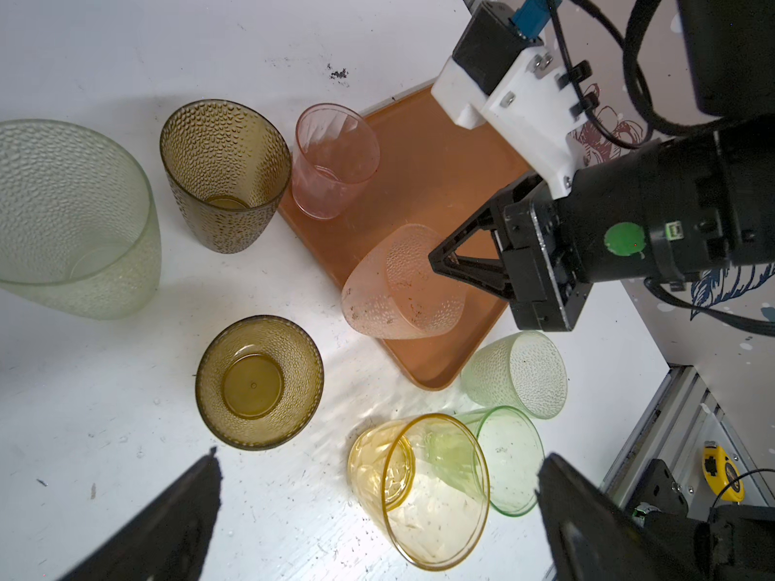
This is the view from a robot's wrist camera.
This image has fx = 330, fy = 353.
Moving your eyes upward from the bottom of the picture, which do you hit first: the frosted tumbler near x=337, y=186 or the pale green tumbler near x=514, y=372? the pale green tumbler
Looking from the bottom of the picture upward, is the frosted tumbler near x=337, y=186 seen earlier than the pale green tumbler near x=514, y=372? no
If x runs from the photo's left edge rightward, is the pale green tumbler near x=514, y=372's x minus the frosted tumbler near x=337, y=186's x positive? yes
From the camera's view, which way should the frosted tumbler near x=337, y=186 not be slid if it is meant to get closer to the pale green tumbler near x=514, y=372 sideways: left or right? left
